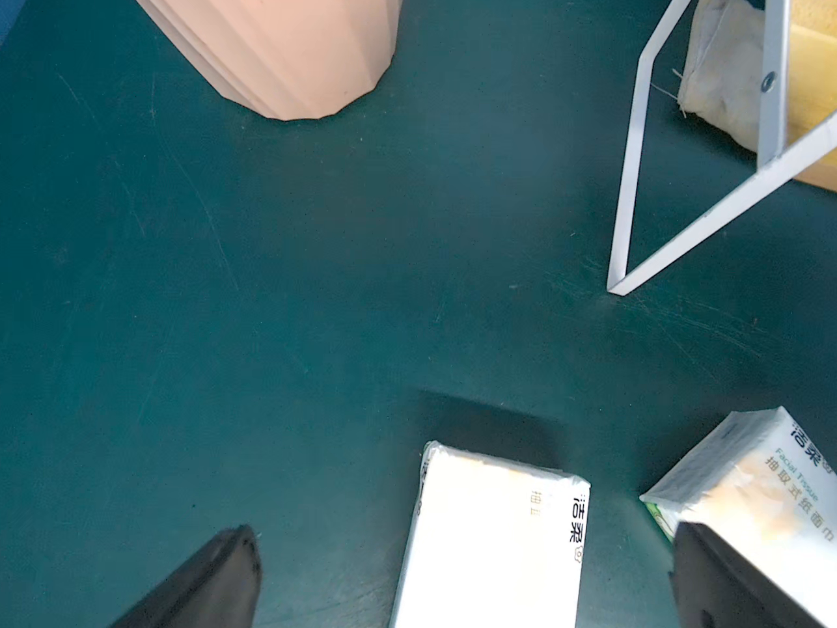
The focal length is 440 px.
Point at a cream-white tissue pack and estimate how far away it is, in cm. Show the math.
Location: (498, 532)
Edges: (408, 542), (580, 575)
Span in pixels = sqrt((580 - 408)**2 + (575 - 542)**2) = 175 px
Actual span ~ 8.7 cm
Distance from the camera = focal length * actual span / span in pixels = 440 * 8.7 / 175 = 21.9 cm
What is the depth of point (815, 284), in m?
0.324
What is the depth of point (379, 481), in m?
0.262
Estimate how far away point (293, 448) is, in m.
0.261
